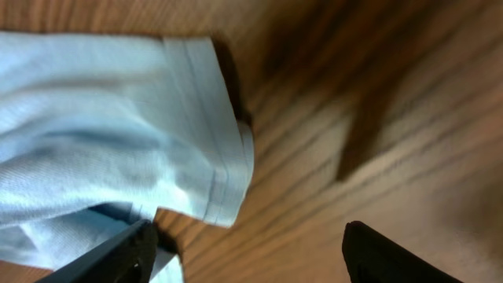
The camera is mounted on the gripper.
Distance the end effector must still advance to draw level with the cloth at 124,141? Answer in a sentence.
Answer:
The approach depth from the fingertips to the cloth at 124,141 is about 3.4 centimeters.
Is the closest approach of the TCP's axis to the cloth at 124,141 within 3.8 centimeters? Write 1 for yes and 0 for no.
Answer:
0
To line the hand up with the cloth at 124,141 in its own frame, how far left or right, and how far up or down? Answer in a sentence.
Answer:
To center the cloth at 124,141 on the tool axis, the gripper moves 5.7 centimeters to the left and 2.2 centimeters up.
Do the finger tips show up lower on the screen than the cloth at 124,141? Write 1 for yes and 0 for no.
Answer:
1.
